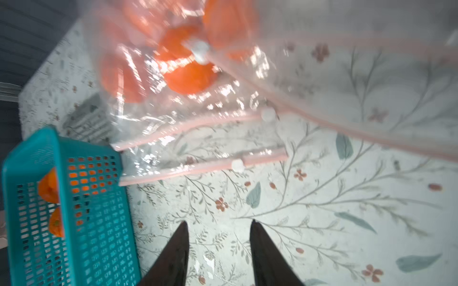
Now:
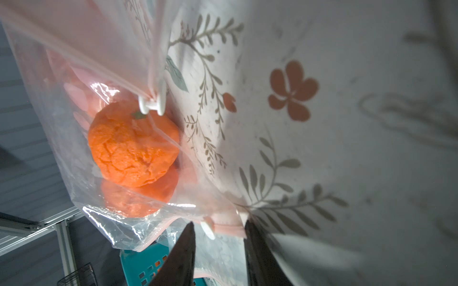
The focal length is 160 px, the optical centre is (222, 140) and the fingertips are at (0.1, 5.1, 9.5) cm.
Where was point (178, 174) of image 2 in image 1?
[215, 79]
